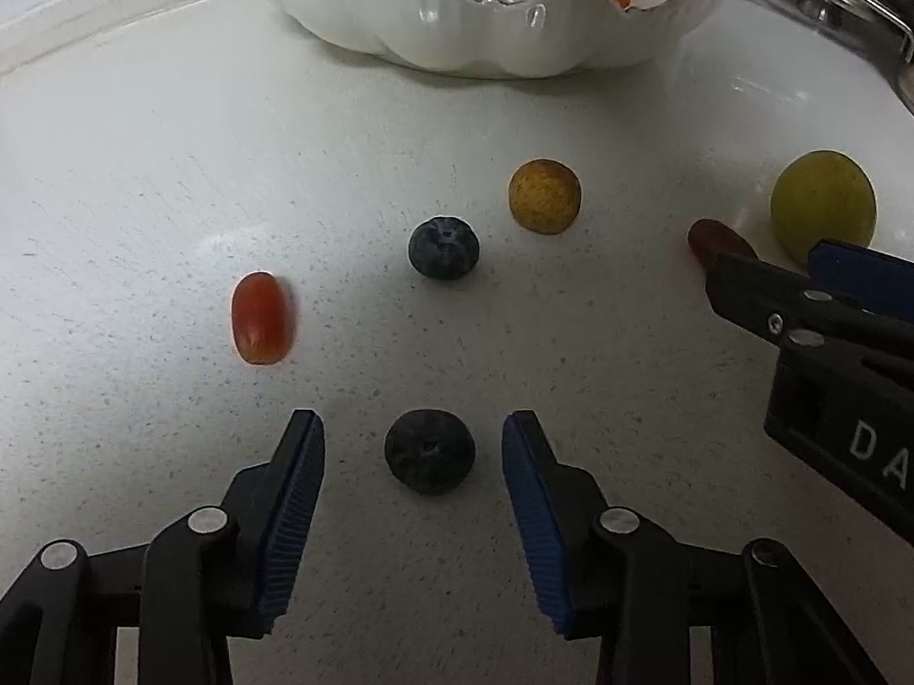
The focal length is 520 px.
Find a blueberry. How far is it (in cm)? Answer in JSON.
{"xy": [429, 451], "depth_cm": 12.3}
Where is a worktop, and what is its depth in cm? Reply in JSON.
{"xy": [80, 225], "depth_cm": 19.4}
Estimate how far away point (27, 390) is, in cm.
14.6
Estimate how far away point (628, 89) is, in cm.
24.2
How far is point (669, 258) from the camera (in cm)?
17.3
